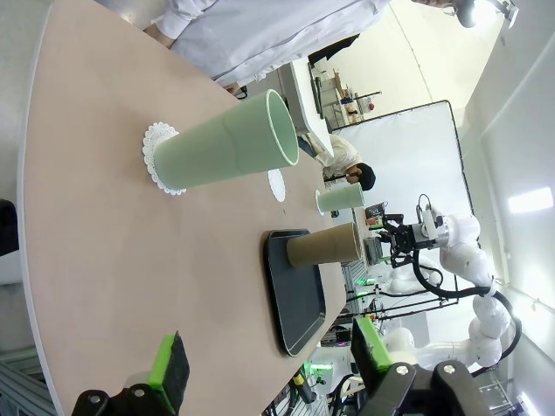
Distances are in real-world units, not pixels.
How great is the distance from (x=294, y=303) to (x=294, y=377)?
37.0 centimetres

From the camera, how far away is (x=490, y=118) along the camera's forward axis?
288.4cm

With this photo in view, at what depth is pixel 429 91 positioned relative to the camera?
4407 millimetres

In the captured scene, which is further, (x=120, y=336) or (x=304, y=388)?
(x=304, y=388)

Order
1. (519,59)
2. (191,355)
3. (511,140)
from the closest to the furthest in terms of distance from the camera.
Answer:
(191,355), (519,59), (511,140)

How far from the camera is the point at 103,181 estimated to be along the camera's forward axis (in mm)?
283

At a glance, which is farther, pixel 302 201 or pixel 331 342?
pixel 331 342

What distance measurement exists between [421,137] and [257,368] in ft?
11.77

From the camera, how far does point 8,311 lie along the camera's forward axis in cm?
67.1

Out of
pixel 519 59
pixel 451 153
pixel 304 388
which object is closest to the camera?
pixel 304 388

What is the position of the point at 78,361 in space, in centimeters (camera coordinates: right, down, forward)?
(-16.6, 12.7, 20.5)

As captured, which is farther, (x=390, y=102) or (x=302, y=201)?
(x=390, y=102)

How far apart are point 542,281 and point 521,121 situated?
5.047ft

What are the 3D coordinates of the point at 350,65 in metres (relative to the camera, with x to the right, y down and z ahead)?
(1.208, -2.363, 4.822)

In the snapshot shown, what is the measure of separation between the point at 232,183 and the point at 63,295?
0.36 meters

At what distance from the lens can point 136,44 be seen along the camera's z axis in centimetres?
36.2

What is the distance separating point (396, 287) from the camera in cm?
243.1

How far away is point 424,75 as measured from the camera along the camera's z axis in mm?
4440

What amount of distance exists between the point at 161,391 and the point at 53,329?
18.0 centimetres

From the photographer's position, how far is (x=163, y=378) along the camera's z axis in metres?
0.09

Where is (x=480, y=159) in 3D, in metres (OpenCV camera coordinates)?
(2.613, -0.637, 3.475)

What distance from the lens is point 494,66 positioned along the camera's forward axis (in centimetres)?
237.7

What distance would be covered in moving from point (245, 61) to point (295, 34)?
0.15 m
